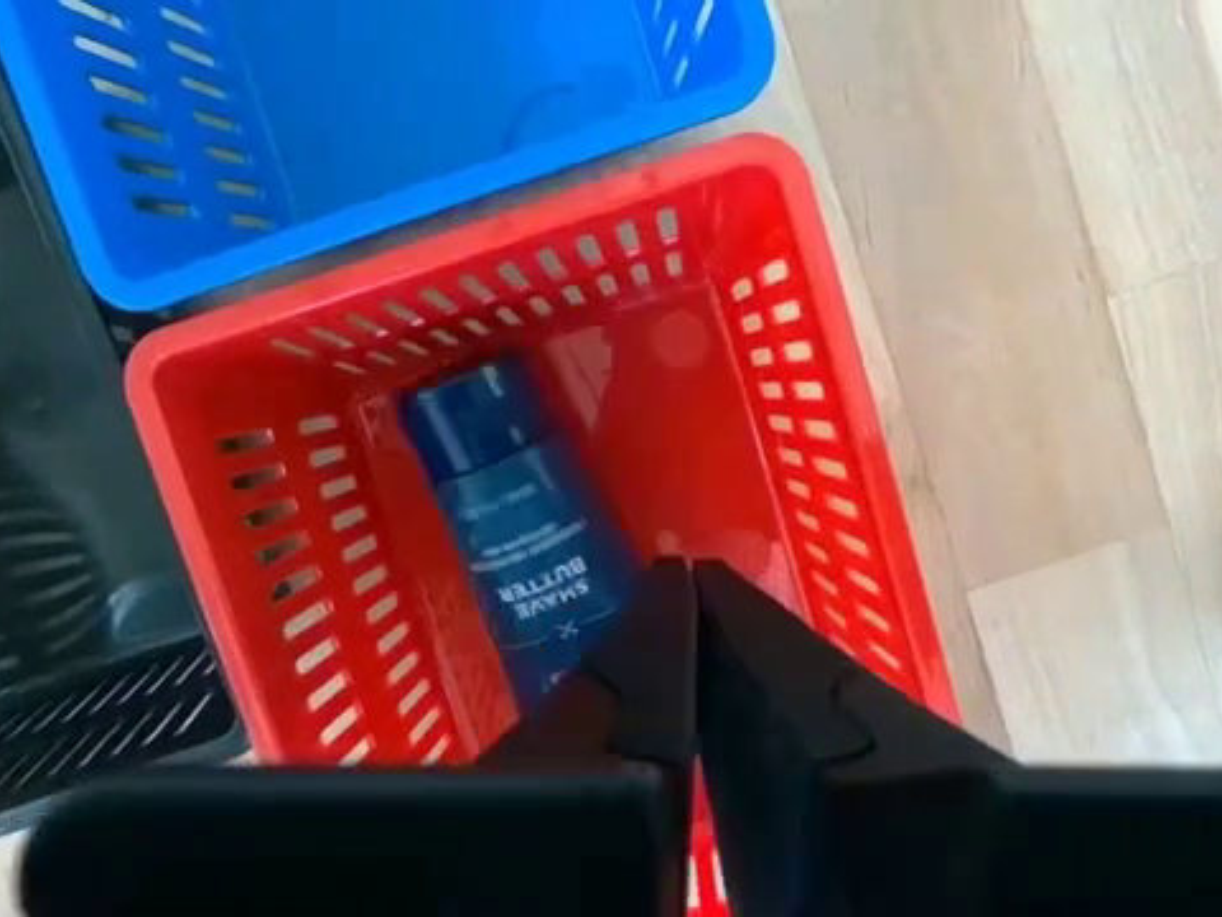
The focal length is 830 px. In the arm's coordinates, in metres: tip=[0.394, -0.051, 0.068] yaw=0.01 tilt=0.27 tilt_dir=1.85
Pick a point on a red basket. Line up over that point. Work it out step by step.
Red basket: pixel (653, 281)
Where the gripper would land: (690, 504)
Gap right in the picture ~ -0.009 m
Gap up in the picture ~ 0.048 m
Picture right, in the arm's axes = (cos(yaw), sin(yaw)) = (cos(0.01), sin(0.01)) = (1.000, 0.010)
Picture up, in the arm's axes = (-sin(yaw), cos(yaw)) = (-0.010, 1.000)
Move = gap right * picture right + gap up * picture up = -0.009 * (1.000, 0.010) + 0.048 * (-0.010, 1.000) = (-0.009, 0.048) m
New position = tip + move = (0.394, -0.051) + (-0.009, 0.048) = (0.385, -0.003) m
Distance to move = sqrt((-0.009)**2 + 0.048**2) = 0.049 m
Already lined up (within 0.02 m)? 0.049 >= 0.02, so no
